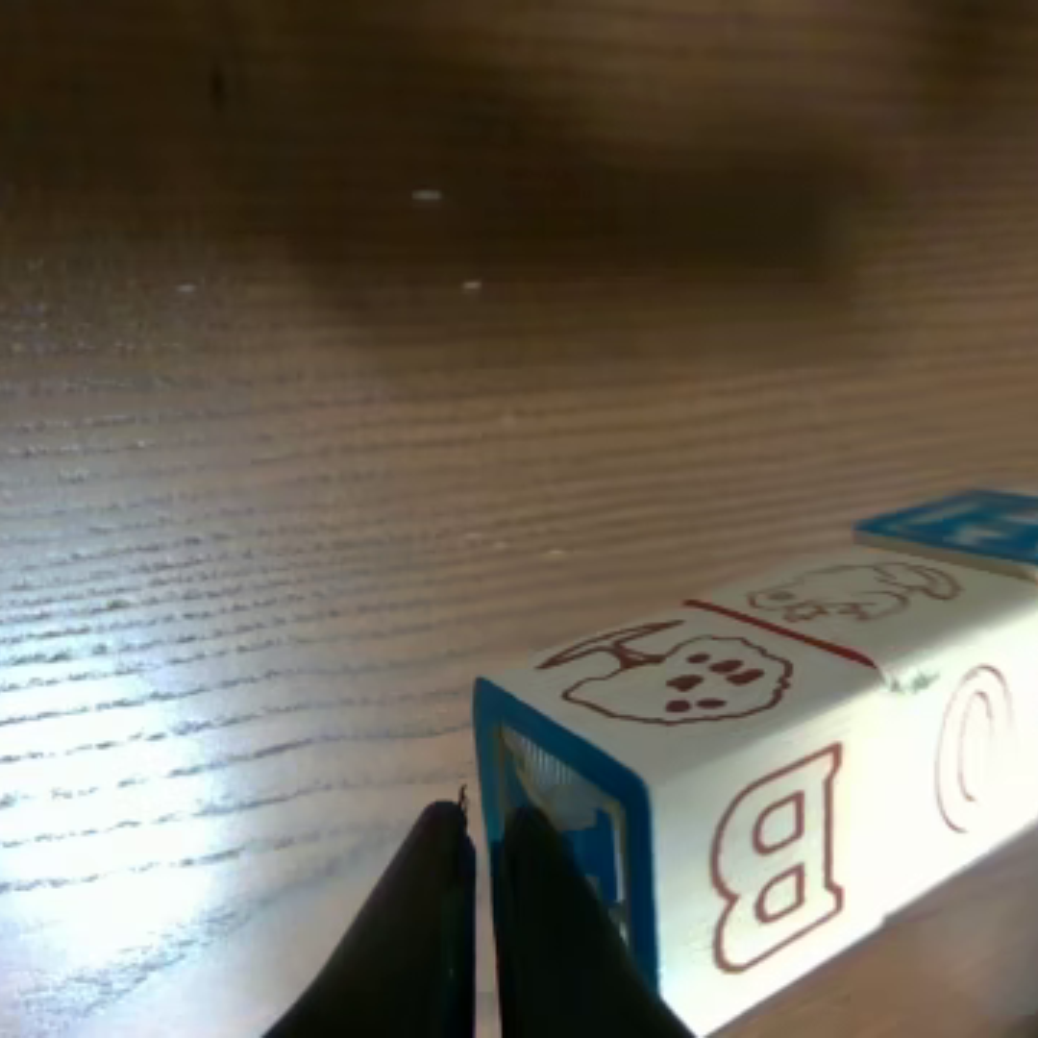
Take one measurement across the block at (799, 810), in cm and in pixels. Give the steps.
True size: about 4.2 cm
Endpoints: (720, 589), (847, 944)
Size in the image = sqrt((847 - 720)^2 + (944 - 589)^2) = 377 px
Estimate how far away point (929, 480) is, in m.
0.240
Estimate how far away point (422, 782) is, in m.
0.199
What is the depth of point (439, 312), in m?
0.171
